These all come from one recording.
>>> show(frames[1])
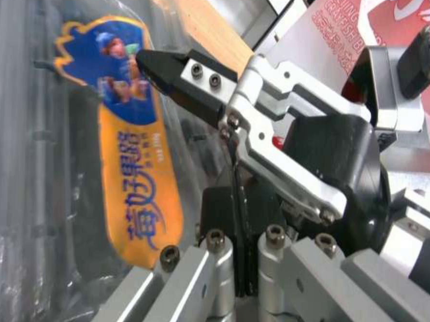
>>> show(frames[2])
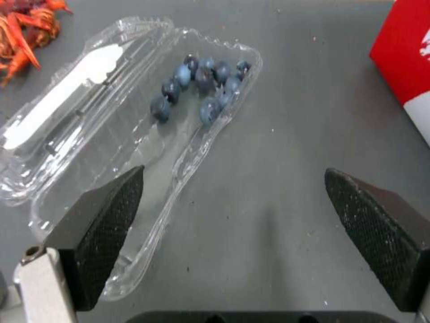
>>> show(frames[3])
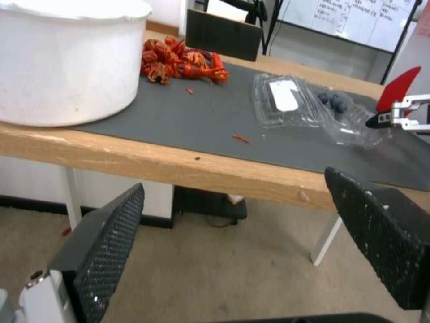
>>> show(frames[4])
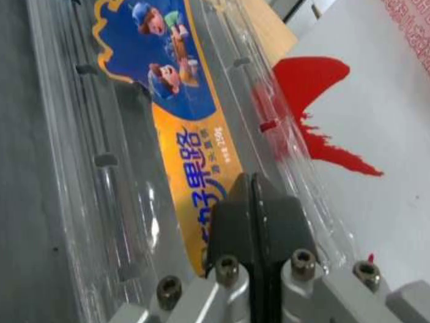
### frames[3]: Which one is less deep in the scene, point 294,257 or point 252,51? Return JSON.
{"answer": "point 252,51"}

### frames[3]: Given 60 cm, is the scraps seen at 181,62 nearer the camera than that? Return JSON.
{"answer": true}

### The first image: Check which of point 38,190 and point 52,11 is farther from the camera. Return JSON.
{"answer": "point 52,11"}

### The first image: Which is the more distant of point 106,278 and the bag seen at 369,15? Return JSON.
{"answer": "bag seen at 369,15"}

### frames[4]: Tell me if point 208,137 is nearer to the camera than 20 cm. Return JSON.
{"answer": true}

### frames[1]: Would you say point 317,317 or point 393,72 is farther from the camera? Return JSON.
{"answer": "point 393,72"}

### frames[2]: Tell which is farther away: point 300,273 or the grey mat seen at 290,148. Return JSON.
{"answer": "grey mat seen at 290,148"}

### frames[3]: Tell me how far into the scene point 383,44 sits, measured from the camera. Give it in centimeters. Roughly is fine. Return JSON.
{"answer_cm": 253}

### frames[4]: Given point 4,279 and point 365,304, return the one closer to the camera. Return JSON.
{"answer": "point 365,304"}

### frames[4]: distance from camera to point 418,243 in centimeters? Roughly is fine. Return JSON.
{"answer_cm": 20}

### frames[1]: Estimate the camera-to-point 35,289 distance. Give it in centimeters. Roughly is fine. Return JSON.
{"answer_cm": 10}

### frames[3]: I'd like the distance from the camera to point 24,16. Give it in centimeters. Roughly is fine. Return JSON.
{"answer_cm": 16}

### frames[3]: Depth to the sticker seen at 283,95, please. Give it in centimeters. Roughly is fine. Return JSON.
{"answer_cm": 38}

